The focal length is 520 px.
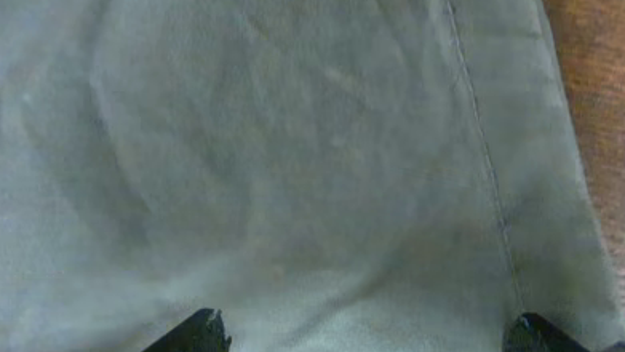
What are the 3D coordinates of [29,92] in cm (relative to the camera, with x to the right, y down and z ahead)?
(-8.1, -2.5, 15.7)

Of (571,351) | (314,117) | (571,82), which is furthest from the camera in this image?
(314,117)

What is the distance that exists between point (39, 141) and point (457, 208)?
0.12 metres

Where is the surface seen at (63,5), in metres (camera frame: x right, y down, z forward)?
(-0.069, -0.048, 0.150)

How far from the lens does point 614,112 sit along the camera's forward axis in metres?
0.10

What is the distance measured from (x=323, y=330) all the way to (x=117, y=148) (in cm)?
7.5

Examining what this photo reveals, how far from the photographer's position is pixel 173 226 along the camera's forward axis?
146 mm

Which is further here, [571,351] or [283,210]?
[283,210]

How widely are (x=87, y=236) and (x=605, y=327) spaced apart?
0.14m

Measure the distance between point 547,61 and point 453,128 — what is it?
2.5 centimetres

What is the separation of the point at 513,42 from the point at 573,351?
66 mm

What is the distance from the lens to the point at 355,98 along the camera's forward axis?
12.3cm

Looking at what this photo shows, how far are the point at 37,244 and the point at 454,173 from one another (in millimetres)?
125

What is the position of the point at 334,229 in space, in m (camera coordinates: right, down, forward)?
(0.006, 0.013, 0.128)

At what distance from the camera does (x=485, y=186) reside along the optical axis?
0.375 feet

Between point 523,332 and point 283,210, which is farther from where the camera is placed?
point 283,210

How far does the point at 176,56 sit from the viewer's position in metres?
0.14

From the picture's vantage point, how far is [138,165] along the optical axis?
147 mm

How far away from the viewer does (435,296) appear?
0.12m

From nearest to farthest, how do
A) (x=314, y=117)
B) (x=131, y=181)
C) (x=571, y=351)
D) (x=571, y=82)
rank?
(x=571, y=351)
(x=571, y=82)
(x=314, y=117)
(x=131, y=181)

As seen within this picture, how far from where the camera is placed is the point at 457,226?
0.12 m

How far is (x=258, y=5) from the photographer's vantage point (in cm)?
12.9
